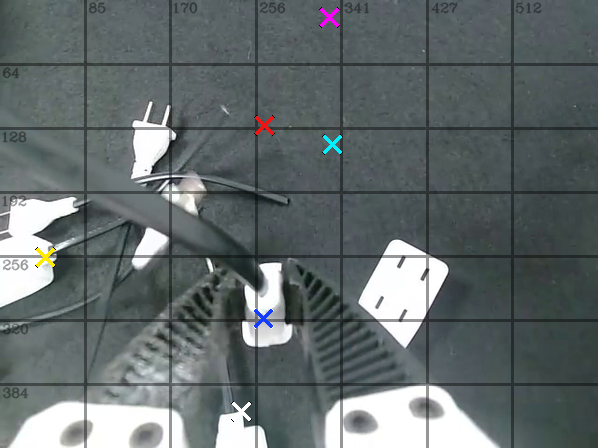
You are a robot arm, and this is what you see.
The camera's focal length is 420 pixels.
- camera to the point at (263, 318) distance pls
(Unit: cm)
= 12
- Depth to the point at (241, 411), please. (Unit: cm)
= 21
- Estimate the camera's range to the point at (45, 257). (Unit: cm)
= 23
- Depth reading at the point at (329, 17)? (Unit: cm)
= 28
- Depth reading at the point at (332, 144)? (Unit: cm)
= 25
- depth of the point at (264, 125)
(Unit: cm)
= 26
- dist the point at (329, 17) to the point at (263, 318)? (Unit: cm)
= 23
